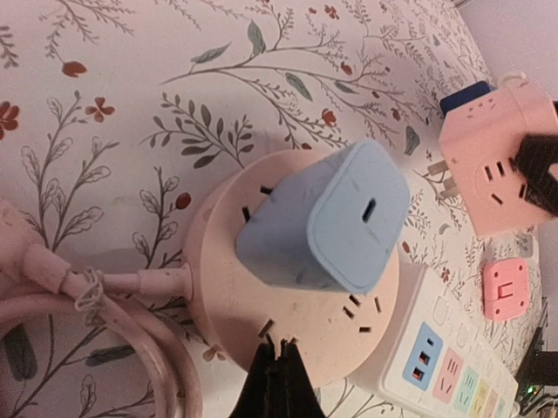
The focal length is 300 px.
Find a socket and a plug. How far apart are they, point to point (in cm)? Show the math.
Socket: pixel (237, 309), depth ≈ 9.5 cm
Plug: pixel (326, 228), depth ≈ 6.7 cm
Gap in the image plane ≈ 3.8 cm
Depth gap = 9.5 - 6.7 = 2.8 cm
Total distance = √(gap in the image plane² + depth gap²) = √(3.8² + 2.8²) = 4.7 cm
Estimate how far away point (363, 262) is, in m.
0.070
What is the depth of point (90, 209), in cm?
10.1
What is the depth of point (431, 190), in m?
0.223
